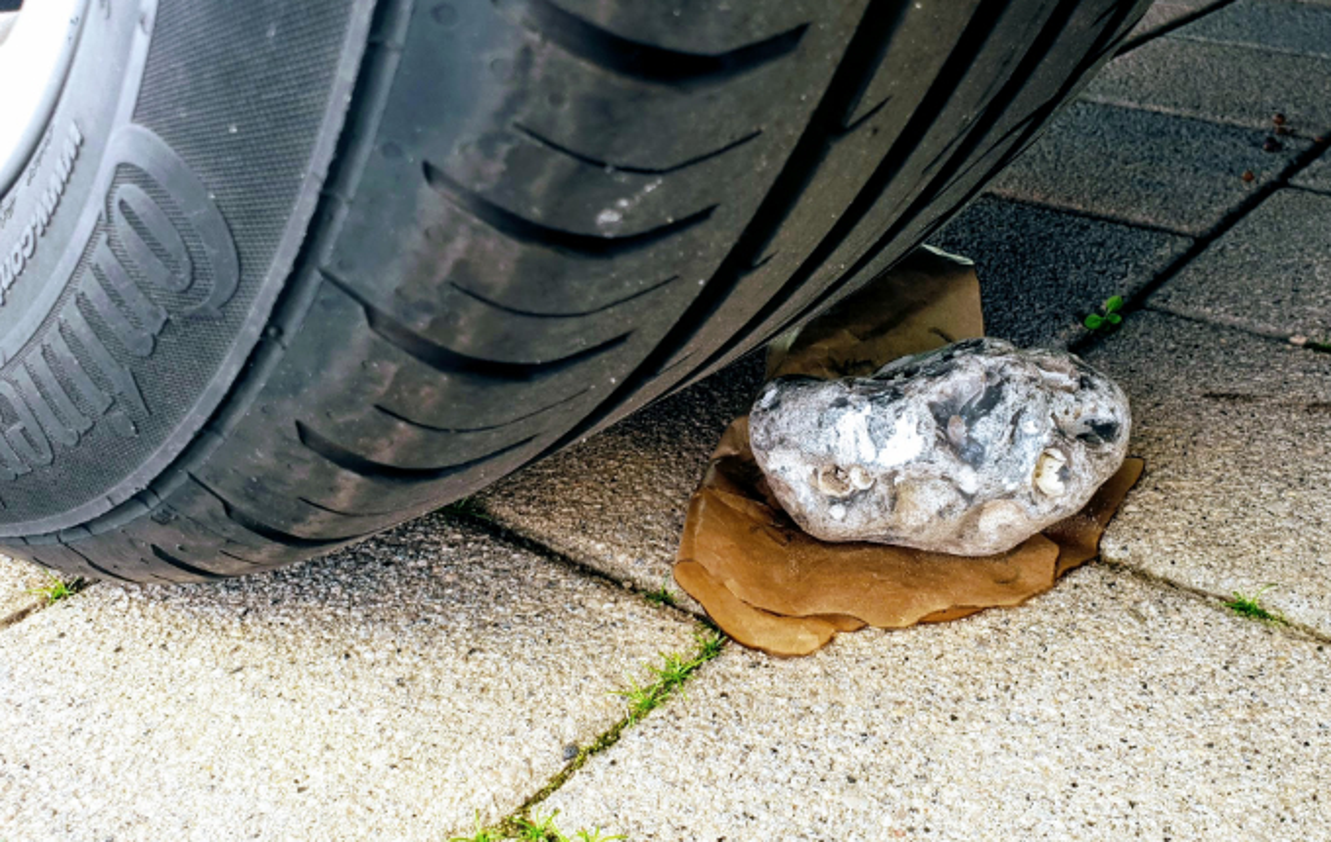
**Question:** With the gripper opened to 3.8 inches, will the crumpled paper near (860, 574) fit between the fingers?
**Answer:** no

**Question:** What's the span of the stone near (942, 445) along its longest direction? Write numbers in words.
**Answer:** four inches

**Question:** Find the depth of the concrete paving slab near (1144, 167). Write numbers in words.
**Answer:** thirty inches

